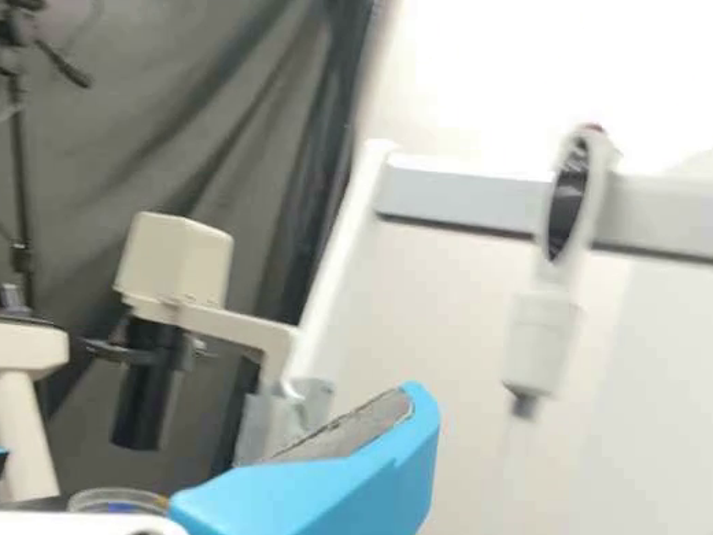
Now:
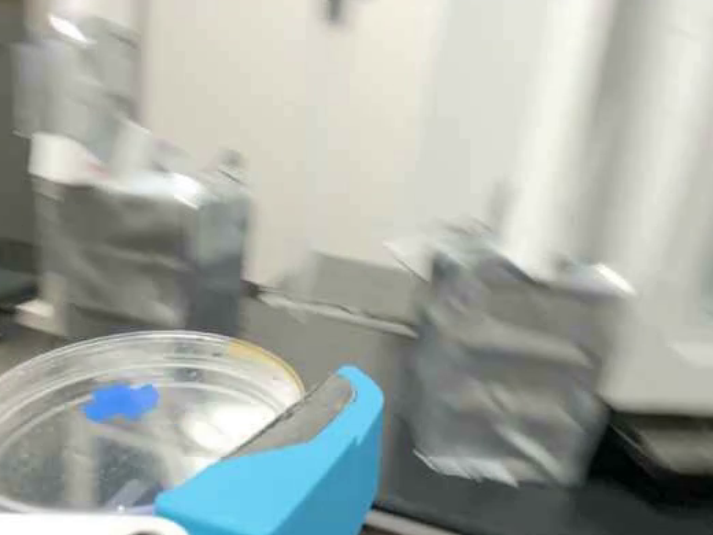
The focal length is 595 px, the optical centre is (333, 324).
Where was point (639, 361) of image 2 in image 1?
out of view
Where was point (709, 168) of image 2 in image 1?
out of view
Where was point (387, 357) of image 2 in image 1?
out of view
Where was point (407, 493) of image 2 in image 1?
out of view
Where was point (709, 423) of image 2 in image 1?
out of view
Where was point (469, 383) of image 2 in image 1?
out of view
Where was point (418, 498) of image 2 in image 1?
out of view
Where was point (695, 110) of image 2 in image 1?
out of view
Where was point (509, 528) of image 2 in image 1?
out of view
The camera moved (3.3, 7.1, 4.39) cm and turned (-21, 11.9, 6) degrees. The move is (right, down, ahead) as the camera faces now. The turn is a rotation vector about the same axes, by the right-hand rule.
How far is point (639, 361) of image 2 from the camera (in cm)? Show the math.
Same point in image 1: out of view, so can't triangulate
Depth: about 33.1 cm
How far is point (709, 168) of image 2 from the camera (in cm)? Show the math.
Same point in image 1: out of view, so can't triangulate
Depth: about 30.0 cm
